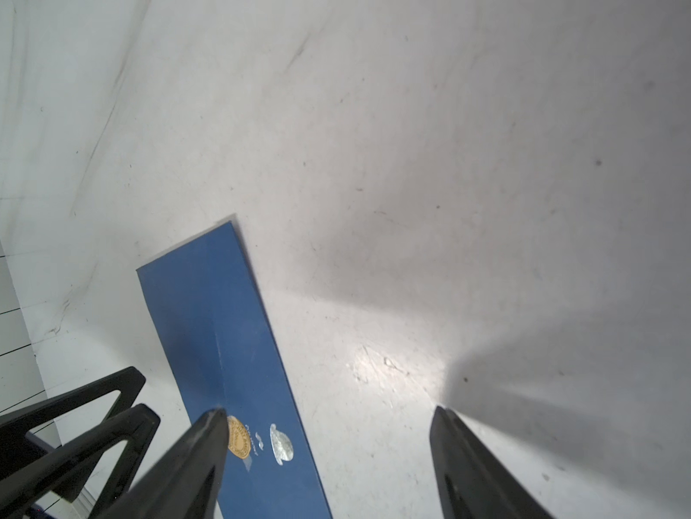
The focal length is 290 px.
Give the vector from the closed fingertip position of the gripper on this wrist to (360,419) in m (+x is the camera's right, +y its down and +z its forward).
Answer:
(0.011, 0.014, 0.031)

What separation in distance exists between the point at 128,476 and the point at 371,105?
19.4cm

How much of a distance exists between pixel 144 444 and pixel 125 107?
0.174m

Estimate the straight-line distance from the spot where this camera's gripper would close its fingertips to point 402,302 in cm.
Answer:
4.5

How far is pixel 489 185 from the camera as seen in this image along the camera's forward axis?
0.282ft

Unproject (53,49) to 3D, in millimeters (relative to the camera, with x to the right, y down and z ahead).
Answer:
(-200, -134, 187)

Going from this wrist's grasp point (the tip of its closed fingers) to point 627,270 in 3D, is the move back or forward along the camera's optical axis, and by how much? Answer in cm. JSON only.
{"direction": "back", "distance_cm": 1.9}

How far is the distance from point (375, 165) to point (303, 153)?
3.0cm

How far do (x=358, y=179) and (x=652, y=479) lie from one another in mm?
115

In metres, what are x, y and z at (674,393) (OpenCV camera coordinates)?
(0.082, 0.031, 0.077)

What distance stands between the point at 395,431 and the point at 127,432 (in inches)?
5.27

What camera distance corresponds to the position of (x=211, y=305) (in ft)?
0.526

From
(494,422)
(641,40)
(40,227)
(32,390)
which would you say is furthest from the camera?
(32,390)

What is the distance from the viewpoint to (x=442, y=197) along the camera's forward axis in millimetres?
92

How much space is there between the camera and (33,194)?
0.264 metres

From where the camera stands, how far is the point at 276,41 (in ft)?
0.353

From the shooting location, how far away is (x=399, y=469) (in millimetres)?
122

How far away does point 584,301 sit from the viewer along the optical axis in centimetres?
8.1

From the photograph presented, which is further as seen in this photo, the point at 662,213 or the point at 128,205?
the point at 128,205

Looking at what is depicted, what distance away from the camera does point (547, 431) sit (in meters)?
0.092

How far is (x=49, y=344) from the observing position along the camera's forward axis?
350 millimetres

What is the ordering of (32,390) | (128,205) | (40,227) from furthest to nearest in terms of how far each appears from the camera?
(32,390) → (40,227) → (128,205)

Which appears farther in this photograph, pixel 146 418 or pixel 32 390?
pixel 32 390

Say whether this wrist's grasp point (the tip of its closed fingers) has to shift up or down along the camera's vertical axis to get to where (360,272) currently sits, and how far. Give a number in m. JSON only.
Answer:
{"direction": "up", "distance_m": 0.046}

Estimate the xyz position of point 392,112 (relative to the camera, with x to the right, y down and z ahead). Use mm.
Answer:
(15, -44, 94)

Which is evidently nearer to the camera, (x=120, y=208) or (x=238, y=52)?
(x=238, y=52)

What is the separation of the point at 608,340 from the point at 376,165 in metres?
0.080
